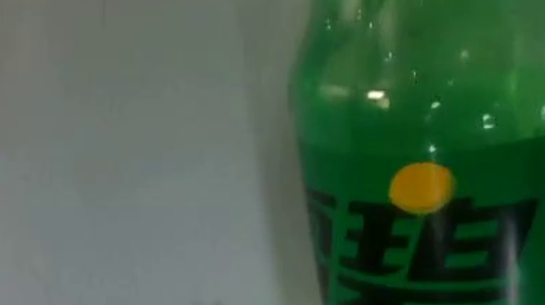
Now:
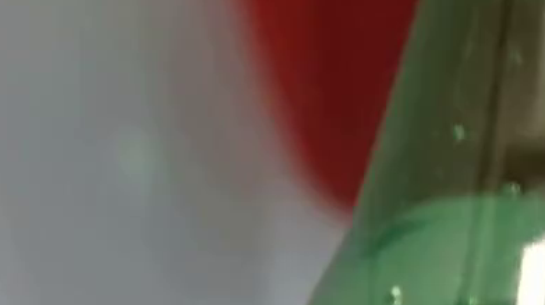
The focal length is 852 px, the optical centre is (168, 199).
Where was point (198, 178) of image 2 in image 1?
out of view
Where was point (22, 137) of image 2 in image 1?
out of view
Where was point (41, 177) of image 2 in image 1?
out of view
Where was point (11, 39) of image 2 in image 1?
out of view
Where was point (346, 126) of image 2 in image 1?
out of view
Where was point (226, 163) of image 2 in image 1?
out of view
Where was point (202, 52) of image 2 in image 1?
out of view
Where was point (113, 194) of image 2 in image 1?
out of view
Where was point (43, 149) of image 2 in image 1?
out of view
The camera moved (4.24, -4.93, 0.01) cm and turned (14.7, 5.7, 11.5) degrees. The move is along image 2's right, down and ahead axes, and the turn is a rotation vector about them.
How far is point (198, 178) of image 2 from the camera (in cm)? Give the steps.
Same point in image 1: out of view, so can't triangulate
Depth by eye ≈ 21.5 cm
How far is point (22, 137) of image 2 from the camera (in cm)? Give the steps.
Same point in image 1: out of view, so can't triangulate
Depth by eye ≈ 20.3 cm
